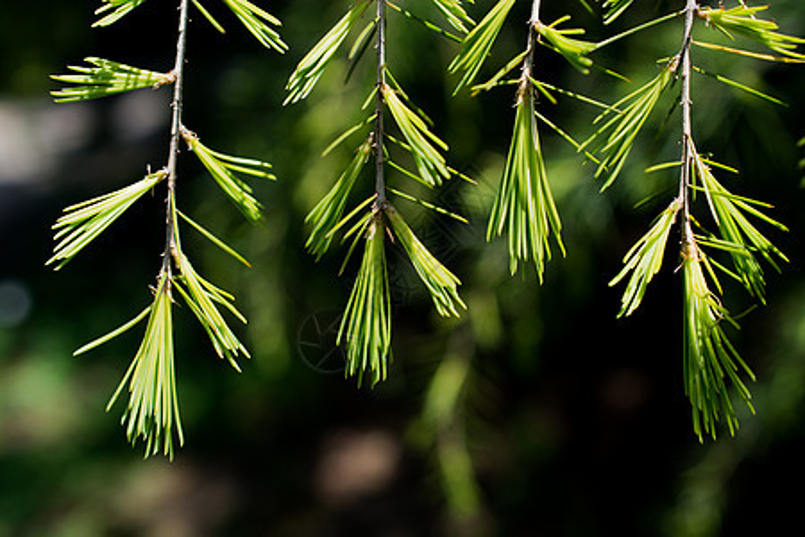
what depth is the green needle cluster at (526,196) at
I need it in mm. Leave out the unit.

203

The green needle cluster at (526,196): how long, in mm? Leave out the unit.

34

